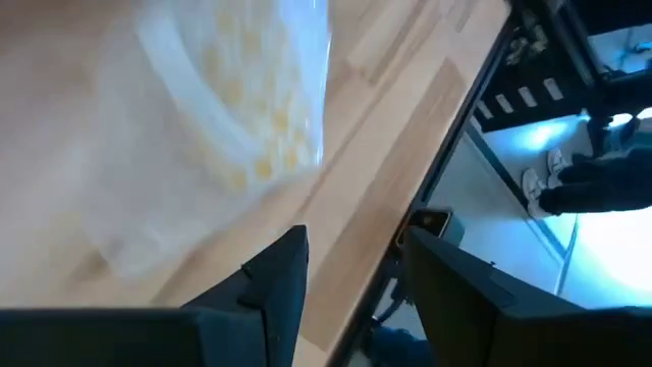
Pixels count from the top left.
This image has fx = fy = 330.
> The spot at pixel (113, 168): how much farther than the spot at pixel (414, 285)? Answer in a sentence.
In this image, the spot at pixel (113, 168) is behind the spot at pixel (414, 285) by roughly 4.1 inches.
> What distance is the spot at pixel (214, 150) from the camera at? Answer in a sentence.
The camera's distance to the spot at pixel (214, 150) comes out to 9.1 inches.
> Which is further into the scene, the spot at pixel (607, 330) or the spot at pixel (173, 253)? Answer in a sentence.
From the camera's viewpoint, the farther of the spot at pixel (607, 330) and the spot at pixel (173, 253) is the spot at pixel (173, 253).
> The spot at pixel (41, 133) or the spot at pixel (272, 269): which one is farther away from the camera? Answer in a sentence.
Between the spot at pixel (41, 133) and the spot at pixel (272, 269), the object deeper in the scene is the spot at pixel (41, 133).
